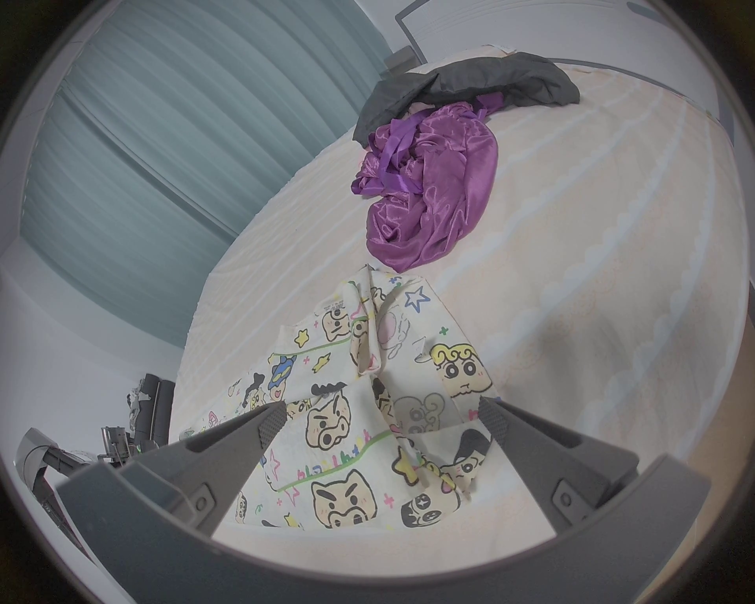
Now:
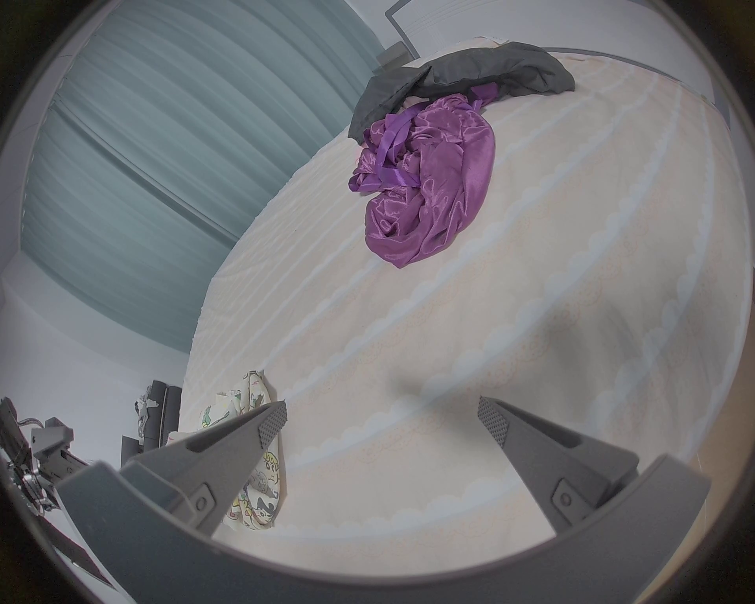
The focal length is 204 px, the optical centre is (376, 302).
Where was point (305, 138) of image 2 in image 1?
[310, 138]
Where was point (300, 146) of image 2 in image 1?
[304, 145]
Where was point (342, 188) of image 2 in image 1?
[345, 189]
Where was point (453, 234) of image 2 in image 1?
[453, 241]
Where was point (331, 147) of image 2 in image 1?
[335, 148]
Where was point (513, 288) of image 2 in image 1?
[509, 297]
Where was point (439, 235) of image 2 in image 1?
[439, 242]
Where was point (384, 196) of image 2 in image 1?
[386, 201]
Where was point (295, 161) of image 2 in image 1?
[299, 160]
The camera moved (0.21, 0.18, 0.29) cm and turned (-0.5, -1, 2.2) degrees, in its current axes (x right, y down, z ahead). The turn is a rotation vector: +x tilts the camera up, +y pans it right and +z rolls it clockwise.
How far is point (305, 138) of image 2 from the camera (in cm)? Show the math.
In image 1: (310, 138)
Lens distortion: too large to triangulate
Depth by eye ≈ 106.7 cm
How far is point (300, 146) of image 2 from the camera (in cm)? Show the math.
In image 1: (304, 145)
Lens distortion: too large to triangulate
Depth by eye ≈ 108.9 cm
